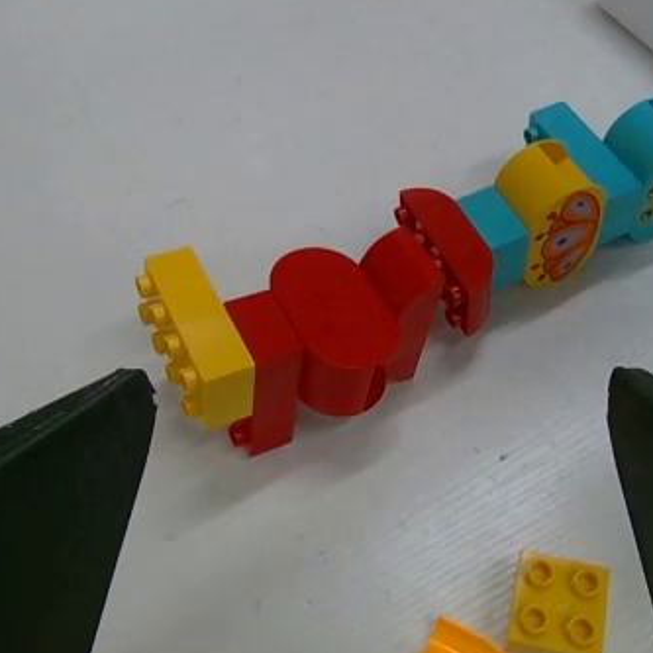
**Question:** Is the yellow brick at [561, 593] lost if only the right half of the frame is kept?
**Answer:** no

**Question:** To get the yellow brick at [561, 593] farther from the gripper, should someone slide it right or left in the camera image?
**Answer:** right

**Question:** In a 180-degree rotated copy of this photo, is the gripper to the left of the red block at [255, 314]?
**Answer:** yes

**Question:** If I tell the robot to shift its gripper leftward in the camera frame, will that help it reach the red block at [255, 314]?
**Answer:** yes

